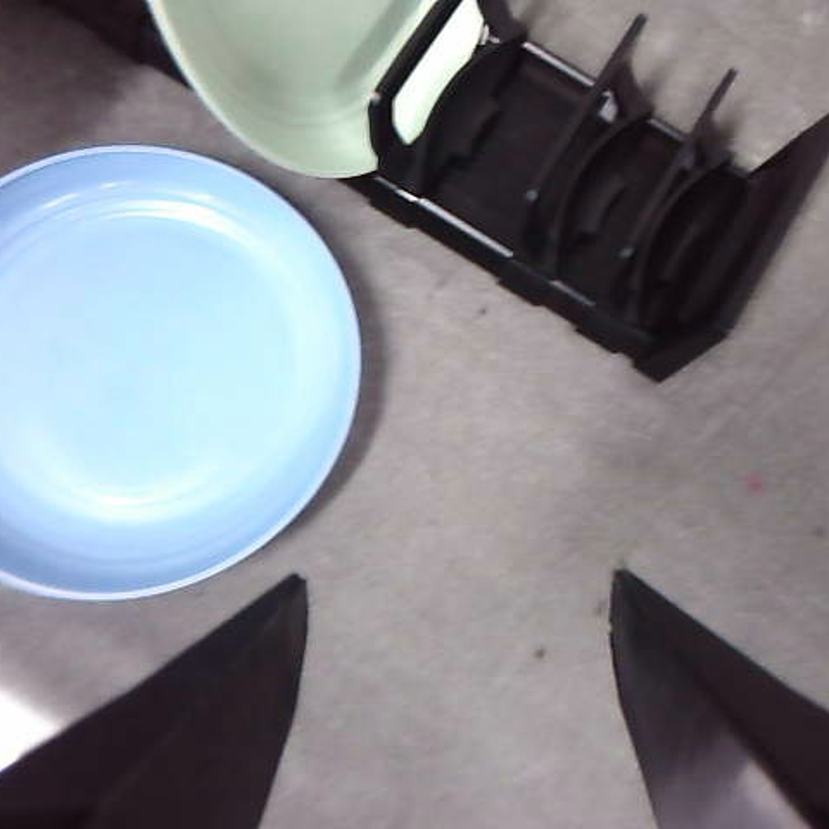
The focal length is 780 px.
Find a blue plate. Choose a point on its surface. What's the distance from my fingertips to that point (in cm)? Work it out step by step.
Where the fingertips would meet: pixel (463, 599), depth: about 12.3 cm
Blue plate: pixel (126, 335), depth: about 35.6 cm
Ahead = object depth - fingertip depth = 35.6 - 12.3 = 23.3 cm
Right of the fingertips: about -15.1 cm
Down from the fingertips: about -6.4 cm
Distance = sqrt(ahead^2 + right^2 + down^2) = sqrt(23.3^2 + (-15.1)^2 + (-6.4)^2) = 28.5 cm
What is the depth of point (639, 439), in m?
0.382
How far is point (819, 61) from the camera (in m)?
0.438
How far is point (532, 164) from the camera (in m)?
0.398
